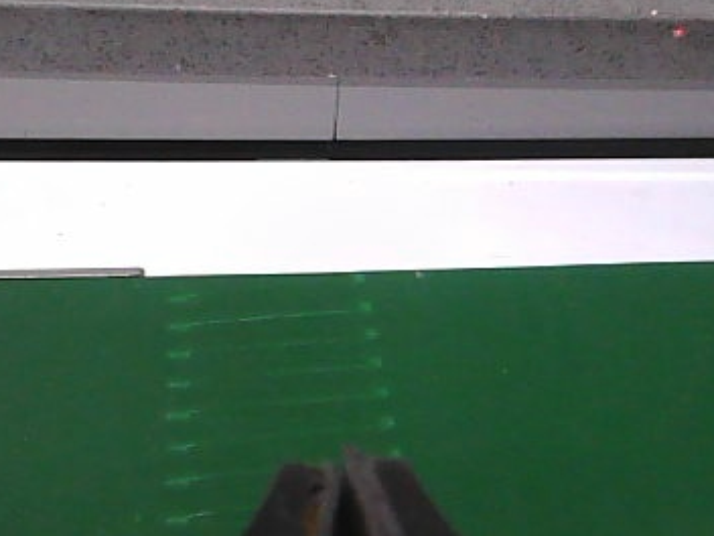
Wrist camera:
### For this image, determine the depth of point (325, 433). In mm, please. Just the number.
347

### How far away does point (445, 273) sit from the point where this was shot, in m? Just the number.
0.417

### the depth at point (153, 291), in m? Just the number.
0.394

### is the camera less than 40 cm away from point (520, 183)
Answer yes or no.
No.

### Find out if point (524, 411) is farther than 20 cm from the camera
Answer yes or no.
Yes.

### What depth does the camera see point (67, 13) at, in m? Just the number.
0.513

